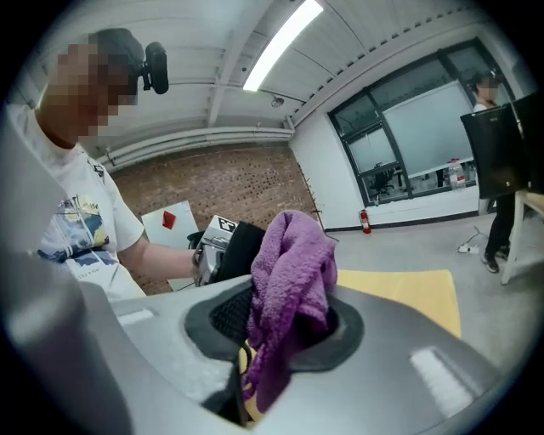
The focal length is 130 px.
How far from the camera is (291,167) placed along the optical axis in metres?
2.816

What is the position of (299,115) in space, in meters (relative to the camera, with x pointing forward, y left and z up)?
(2.297, -0.495, 2.116)

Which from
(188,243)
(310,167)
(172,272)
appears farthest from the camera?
(310,167)

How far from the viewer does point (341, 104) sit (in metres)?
1.914

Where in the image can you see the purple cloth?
(288,272)

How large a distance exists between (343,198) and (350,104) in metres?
1.880

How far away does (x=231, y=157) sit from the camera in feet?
6.894

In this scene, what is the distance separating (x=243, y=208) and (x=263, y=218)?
39.7cm

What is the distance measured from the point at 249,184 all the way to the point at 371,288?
7.168 ft

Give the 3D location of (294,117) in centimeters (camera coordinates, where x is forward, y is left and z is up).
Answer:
(240.1, -40.0, 212.9)

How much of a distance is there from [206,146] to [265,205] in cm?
146.0

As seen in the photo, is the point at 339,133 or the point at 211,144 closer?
the point at 211,144

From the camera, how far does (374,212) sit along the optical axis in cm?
201.5

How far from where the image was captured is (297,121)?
2.409 meters

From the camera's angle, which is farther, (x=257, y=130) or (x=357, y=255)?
(x=257, y=130)

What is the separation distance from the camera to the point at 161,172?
4.844 feet

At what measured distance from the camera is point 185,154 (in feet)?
5.537

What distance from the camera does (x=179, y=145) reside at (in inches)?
58.86
